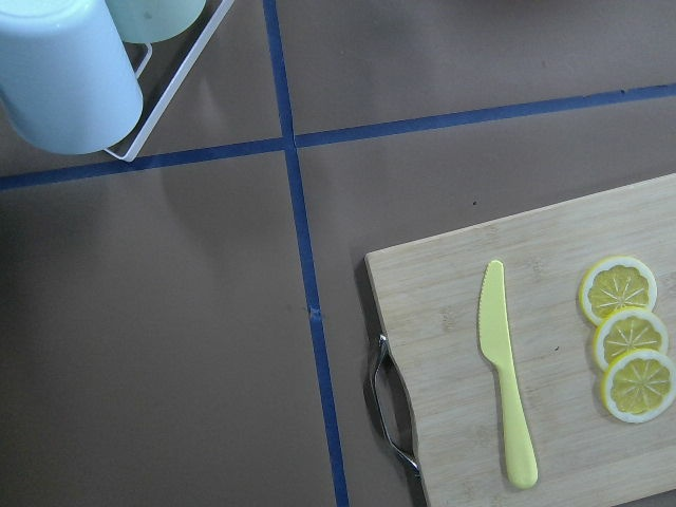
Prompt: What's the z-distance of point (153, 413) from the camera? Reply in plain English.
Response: Seen from the camera, point (153, 413) lies at a depth of 38.3 cm.

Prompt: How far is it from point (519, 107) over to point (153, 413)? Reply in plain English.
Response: The vector from point (519, 107) to point (153, 413) has a length of 37.4 cm.

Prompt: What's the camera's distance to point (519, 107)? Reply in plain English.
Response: Relative to the camera, point (519, 107) sits at a depth of 38.8 cm.

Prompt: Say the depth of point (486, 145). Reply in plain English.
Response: The depth of point (486, 145) is 38.7 cm.

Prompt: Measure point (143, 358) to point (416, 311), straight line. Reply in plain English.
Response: The 3D distance between point (143, 358) and point (416, 311) comes to 21.5 cm.

